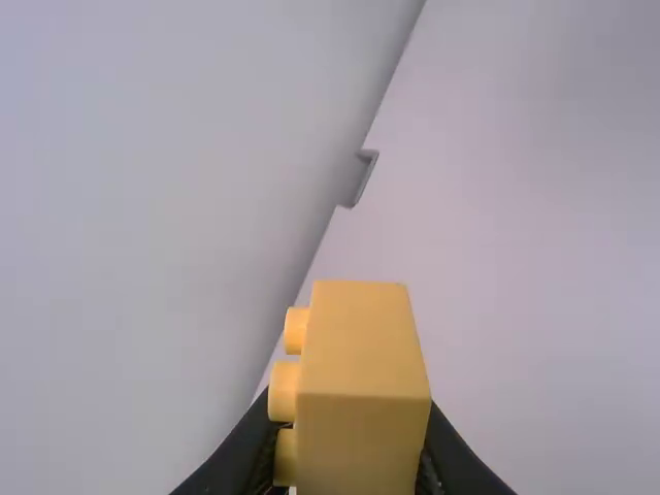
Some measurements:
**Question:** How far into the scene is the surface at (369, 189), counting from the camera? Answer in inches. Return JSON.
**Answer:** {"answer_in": 16}

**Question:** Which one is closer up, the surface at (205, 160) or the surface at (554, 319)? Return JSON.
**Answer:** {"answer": "surface at (554, 319)"}

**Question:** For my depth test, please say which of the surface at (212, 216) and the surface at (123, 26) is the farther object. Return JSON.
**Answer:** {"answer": "surface at (212, 216)"}

